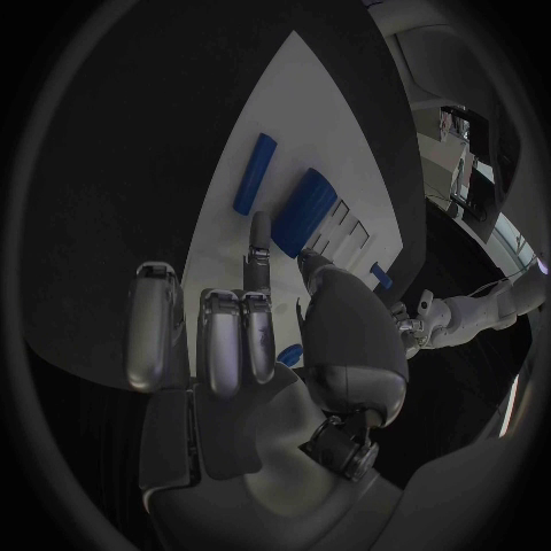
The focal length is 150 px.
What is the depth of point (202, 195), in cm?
11.0
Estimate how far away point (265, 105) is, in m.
0.09
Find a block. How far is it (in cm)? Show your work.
Location: (303, 211)
Endpoints: (286, 202), (319, 224)
Apparent size = √((319 − 286)² + (224 − 202)²) = 40 px
Actual size ≈ 3.1 cm
Depth = focal length × actual size / apparent size = 150 × 3.1 / 40 = 11.6 cm
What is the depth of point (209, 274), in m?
0.14
